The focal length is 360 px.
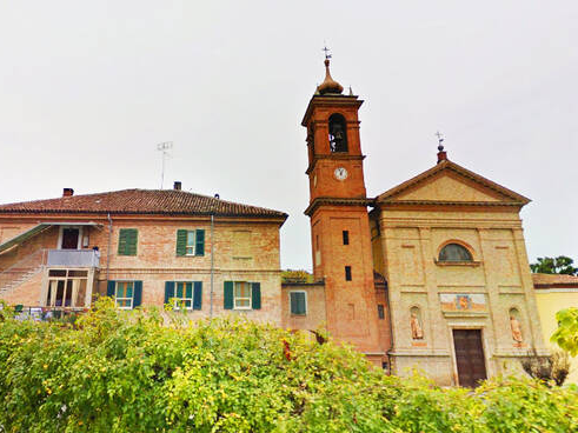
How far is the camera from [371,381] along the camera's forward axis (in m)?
4.81

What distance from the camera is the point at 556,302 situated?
73.8ft

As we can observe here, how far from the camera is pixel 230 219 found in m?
20.2

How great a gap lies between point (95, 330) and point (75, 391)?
3.43 ft

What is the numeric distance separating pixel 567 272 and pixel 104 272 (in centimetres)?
4150

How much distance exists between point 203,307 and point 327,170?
11160 millimetres

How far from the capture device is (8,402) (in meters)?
5.29

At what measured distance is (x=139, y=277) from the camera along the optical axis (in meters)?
19.0

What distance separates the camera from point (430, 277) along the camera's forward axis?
70.8ft

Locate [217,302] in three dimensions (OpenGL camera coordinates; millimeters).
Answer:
(-3881, -4643, -19072)

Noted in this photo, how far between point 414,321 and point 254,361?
1777 centimetres

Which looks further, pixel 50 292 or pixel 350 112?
pixel 350 112

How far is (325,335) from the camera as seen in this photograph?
5.78 meters

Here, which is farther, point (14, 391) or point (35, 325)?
point (35, 325)

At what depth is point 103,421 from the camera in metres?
4.91

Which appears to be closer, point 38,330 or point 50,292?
point 38,330

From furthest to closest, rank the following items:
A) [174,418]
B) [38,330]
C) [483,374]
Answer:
[483,374] → [38,330] → [174,418]

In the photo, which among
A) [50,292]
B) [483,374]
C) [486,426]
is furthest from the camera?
[483,374]

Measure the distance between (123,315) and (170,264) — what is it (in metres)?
14.1

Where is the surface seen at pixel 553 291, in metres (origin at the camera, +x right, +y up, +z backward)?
(15.48, -4.40, -22.56)

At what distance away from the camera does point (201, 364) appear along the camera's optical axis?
15.7 ft

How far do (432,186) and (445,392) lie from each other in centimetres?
2061

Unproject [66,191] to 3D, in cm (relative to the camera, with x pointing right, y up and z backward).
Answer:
(-1485, 168, -2292)
